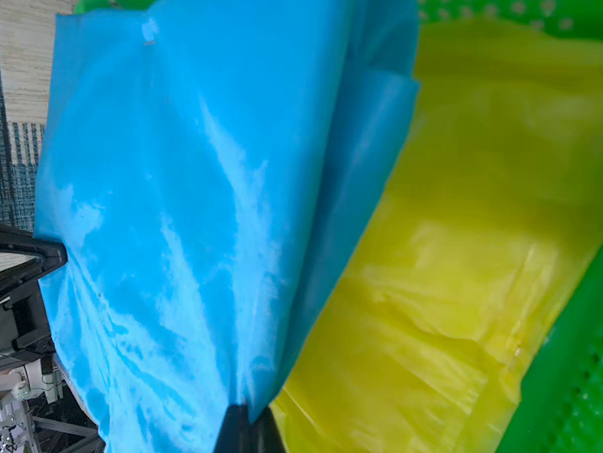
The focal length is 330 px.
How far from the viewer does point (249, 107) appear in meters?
0.080

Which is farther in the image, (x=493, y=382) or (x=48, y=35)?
(x=48, y=35)

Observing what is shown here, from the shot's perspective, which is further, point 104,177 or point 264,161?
point 104,177

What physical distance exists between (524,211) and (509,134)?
0.090ft

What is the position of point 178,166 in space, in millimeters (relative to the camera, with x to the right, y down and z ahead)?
(-40, -18, 102)

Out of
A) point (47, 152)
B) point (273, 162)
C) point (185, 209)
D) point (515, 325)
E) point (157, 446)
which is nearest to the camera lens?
point (273, 162)

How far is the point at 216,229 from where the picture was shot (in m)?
0.094

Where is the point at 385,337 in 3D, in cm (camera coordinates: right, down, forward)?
(4.2, 5.3, 17.7)

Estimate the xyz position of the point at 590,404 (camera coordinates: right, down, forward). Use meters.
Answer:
(0.102, 0.060, 0.136)

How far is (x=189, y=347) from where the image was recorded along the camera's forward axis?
0.105 metres

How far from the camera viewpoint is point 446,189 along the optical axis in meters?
0.153

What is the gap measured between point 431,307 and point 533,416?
0.055 m

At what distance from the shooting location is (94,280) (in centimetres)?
14.2

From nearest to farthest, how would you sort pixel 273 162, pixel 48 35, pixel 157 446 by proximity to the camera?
pixel 273 162 → pixel 157 446 → pixel 48 35

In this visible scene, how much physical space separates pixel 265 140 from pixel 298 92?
0.042ft

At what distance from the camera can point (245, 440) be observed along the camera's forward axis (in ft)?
0.247

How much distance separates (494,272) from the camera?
0.148m

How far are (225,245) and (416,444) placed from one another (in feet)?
0.469

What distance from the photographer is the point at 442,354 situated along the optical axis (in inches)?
6.50

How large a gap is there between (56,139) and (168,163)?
11.5 cm

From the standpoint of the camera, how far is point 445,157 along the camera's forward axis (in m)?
0.151

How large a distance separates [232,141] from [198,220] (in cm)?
2.7

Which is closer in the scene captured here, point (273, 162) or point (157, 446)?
point (273, 162)
